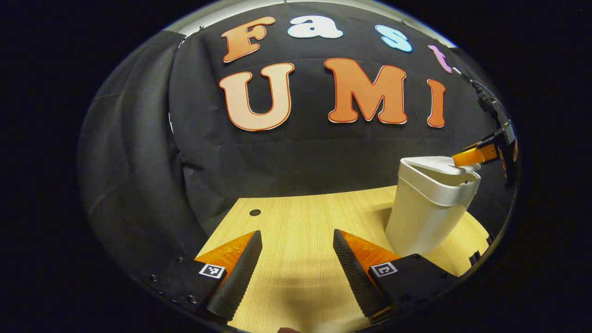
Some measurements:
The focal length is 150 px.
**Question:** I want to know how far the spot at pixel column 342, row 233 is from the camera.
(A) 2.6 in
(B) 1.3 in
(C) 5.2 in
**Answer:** (C)

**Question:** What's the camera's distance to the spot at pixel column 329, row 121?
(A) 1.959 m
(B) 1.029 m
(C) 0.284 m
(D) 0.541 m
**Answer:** (D)

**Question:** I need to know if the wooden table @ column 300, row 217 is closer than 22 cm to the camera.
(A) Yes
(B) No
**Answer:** (B)

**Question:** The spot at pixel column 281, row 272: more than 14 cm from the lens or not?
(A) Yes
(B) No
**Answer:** (A)

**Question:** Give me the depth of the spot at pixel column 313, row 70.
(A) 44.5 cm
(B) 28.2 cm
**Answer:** (A)

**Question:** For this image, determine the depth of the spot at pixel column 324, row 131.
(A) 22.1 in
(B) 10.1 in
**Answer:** (A)

